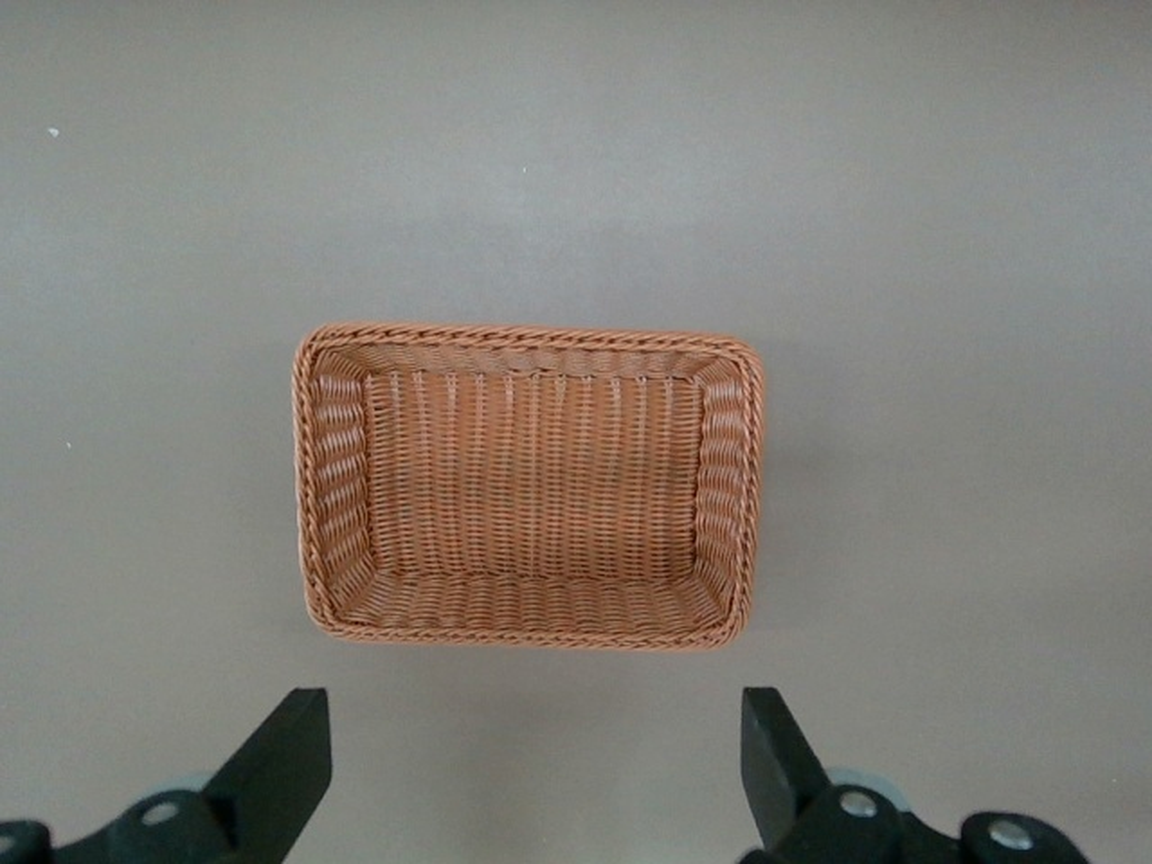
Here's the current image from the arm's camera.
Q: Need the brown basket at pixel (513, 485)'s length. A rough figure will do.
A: 0.34 m
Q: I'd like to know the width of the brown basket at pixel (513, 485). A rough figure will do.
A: 0.24 m
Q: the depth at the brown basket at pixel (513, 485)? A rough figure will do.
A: 0.57 m
